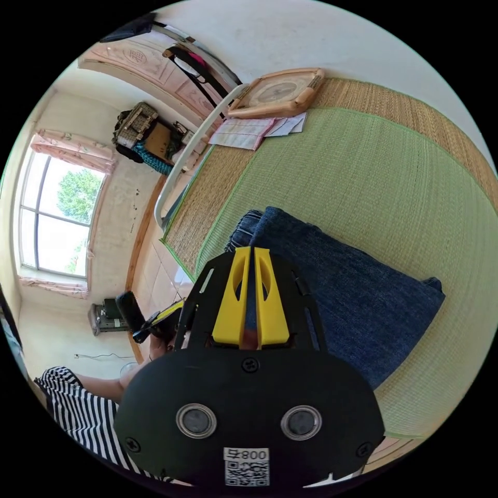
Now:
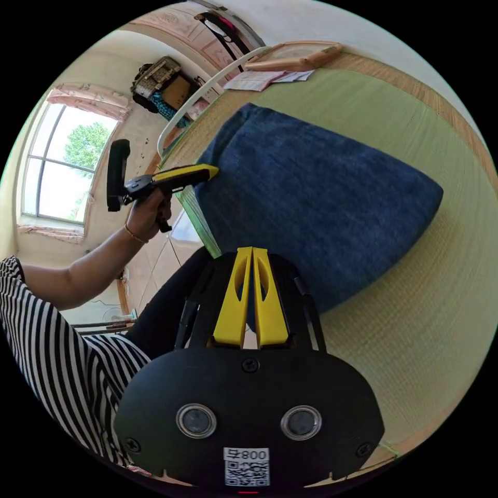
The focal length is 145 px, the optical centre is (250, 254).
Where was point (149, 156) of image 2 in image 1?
[141, 207]
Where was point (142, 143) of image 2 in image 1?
[133, 195]
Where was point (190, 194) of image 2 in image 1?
hidden
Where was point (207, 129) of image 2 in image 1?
[207, 199]
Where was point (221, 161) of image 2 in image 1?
hidden
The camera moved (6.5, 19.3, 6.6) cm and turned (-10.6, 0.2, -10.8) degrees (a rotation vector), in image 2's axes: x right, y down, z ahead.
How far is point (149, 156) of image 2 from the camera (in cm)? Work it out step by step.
Same point in image 1: (141, 207)
Lens distortion: too large to triangulate
Estimated depth ≈ 247.9 cm
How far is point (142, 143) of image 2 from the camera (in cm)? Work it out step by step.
Same point in image 1: (133, 195)
Lens distortion: too large to triangulate
Estimated depth ≈ 214.9 cm
